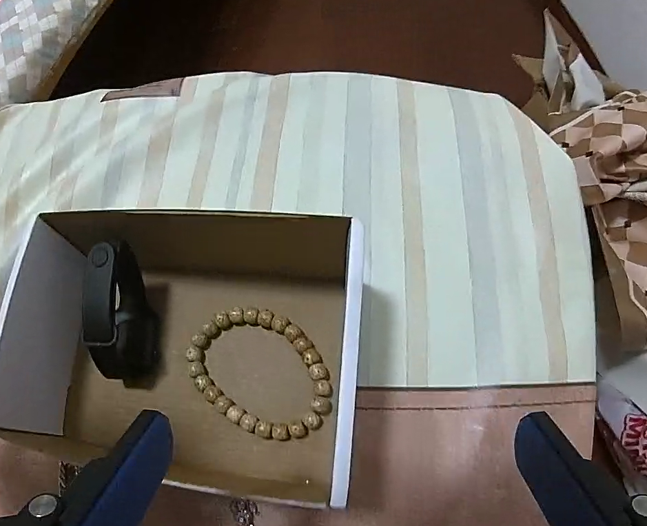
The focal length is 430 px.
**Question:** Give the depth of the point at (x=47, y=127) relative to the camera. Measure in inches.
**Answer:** About 12.5 inches

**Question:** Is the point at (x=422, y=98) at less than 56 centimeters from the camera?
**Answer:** Yep

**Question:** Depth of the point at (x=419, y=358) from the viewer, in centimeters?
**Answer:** About 22.4 centimeters

